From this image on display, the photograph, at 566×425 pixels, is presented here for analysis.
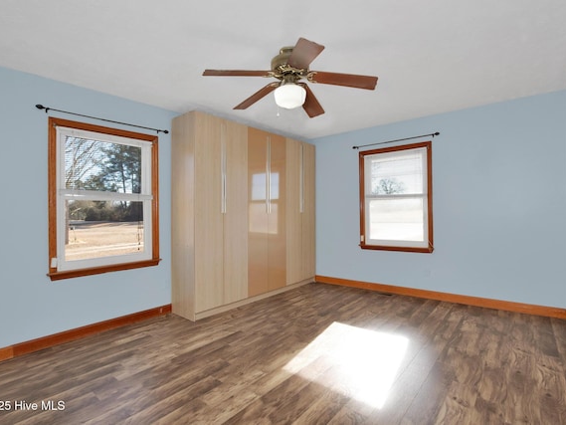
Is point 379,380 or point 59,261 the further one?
point 59,261

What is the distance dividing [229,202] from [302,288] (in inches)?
82.2

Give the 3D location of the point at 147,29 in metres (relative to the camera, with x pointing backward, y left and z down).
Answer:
(-2.21, 1.00, -1.36)

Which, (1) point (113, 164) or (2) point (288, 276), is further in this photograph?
(2) point (288, 276)

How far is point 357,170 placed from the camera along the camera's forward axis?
496 cm

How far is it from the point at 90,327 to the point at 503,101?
5569 millimetres

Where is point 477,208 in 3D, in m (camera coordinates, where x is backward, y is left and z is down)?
(-3.84, -2.63, -0.05)

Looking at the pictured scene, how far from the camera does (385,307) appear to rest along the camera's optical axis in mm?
3885

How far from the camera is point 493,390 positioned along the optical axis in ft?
6.69

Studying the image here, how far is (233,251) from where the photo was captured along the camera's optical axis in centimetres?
399

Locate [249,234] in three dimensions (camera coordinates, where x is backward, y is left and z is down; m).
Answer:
(-4.21, 0.48, 0.32)

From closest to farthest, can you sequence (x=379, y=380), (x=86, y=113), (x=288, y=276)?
1. (x=379, y=380)
2. (x=86, y=113)
3. (x=288, y=276)

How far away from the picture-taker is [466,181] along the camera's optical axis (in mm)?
3933

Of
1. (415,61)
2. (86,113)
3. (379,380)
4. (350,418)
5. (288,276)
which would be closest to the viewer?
(350,418)

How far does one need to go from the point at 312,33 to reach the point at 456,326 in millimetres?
3264

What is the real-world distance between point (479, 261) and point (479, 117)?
1.91 meters

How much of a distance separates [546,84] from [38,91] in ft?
17.4

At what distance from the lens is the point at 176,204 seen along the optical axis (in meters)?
3.84

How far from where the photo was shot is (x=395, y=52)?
2.48m

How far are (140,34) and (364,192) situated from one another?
3723 millimetres

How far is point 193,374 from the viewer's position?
235 centimetres

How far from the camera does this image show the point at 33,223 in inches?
113

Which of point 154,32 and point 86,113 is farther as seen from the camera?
point 86,113
